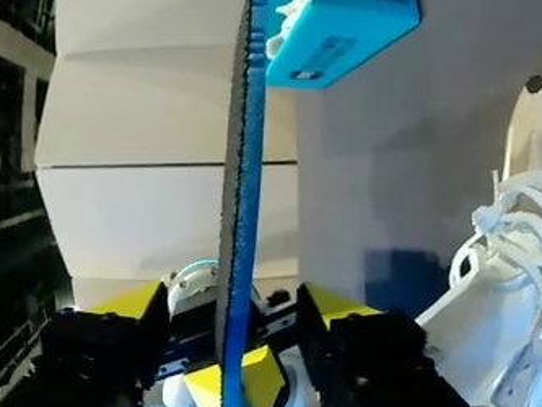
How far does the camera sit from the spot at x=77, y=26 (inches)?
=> approx. 59.0in
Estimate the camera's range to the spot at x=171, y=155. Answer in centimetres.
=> approx. 156.3cm
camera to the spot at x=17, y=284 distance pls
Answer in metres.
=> approx. 4.879m
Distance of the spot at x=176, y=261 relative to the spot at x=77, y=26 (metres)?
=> approx. 1.473m
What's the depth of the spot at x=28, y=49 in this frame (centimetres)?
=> approx. 435.3cm
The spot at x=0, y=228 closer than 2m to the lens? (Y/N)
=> N
